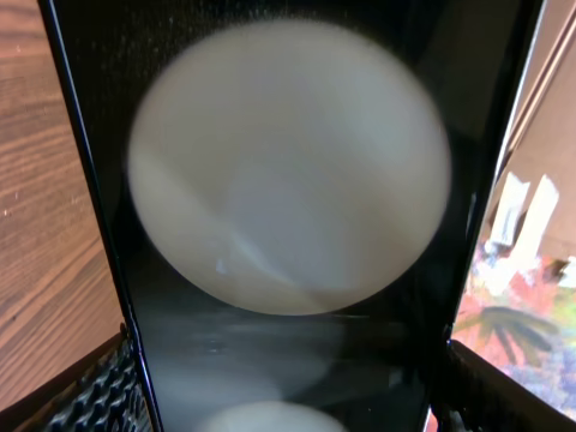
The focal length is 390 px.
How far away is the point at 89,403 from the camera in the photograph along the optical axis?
68 millimetres

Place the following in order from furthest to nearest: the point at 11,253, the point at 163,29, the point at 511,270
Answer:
the point at 511,270
the point at 11,253
the point at 163,29

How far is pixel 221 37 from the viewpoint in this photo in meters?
0.061

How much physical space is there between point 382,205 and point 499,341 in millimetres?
1222

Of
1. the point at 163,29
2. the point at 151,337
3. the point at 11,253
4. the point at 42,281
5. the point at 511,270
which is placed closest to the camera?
the point at 163,29

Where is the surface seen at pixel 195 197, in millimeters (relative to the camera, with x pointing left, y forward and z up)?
(17, 72, 3)

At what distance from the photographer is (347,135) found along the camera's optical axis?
0.067m

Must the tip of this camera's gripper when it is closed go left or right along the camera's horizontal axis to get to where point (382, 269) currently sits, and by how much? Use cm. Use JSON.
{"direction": "right", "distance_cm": 1.8}

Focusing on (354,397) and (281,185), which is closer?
(281,185)

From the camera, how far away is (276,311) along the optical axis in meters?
0.082

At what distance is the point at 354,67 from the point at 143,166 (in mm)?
40

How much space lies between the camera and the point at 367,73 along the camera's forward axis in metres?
0.063

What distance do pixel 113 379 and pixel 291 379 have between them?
3.9 centimetres

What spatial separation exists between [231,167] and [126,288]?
35 millimetres

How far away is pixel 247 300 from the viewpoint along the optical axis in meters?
0.081

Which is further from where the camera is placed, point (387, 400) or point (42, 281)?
point (42, 281)

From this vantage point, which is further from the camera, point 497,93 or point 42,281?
point 42,281

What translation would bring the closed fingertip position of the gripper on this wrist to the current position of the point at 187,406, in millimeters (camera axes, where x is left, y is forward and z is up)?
(25, 0, -13)

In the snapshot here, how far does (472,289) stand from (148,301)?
1101mm

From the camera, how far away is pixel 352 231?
0.243 feet

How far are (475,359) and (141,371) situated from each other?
7.2cm

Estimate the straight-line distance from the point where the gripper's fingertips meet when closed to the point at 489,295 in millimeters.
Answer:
1094

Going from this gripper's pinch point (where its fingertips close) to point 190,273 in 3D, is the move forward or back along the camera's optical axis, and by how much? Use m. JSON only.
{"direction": "back", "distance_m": 0.017}

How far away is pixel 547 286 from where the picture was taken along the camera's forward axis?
97.5 cm

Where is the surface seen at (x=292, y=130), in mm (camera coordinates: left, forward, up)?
(-1, 67, 15)

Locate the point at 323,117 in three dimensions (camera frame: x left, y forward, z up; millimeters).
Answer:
(-6, 66, 17)

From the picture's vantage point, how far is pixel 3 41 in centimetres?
15.5
